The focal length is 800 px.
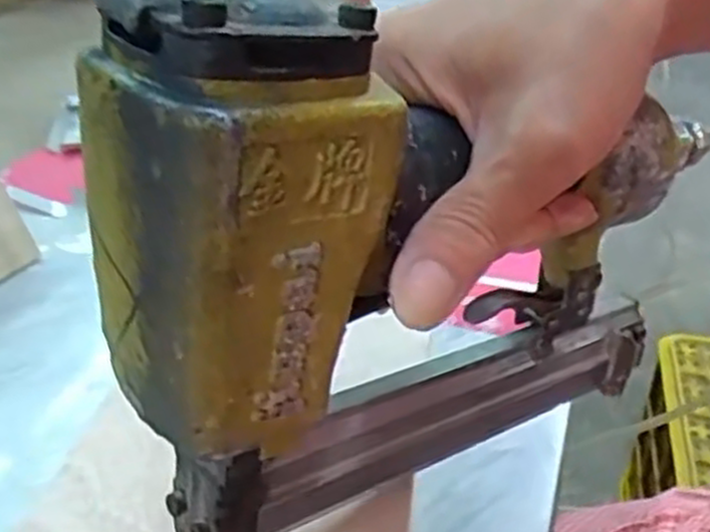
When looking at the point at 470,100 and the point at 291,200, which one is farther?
the point at 470,100

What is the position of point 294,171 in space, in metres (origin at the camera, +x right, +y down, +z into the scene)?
(-0.012, -0.019, 0.163)

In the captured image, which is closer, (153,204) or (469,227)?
(153,204)

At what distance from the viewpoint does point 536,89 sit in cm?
20.3

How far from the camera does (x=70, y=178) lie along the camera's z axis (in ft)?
2.569

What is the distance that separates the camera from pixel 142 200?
163 millimetres

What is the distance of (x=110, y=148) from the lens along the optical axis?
16.7cm

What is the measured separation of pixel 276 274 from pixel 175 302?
0.85 inches

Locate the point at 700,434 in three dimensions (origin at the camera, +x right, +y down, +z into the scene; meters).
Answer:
(0.451, 0.219, 1.020)

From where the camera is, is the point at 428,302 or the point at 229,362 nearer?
the point at 229,362

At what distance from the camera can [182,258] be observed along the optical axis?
0.162 meters

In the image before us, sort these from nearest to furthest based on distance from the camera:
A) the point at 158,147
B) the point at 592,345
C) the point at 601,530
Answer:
the point at 158,147 → the point at 592,345 → the point at 601,530

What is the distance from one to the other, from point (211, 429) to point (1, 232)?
1.493 ft

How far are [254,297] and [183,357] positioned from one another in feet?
0.067

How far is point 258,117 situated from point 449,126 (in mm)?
77

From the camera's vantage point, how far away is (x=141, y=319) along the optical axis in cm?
17.9

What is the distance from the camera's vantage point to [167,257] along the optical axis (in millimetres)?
164

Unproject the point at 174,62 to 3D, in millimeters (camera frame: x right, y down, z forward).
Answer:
(-34, -38, 152)

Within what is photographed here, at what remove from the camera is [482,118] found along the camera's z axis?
8.40 inches

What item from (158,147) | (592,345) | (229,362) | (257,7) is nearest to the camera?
(158,147)

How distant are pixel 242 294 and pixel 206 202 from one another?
0.075 ft

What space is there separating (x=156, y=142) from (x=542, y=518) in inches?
11.72

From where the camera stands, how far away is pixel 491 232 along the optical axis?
204 millimetres
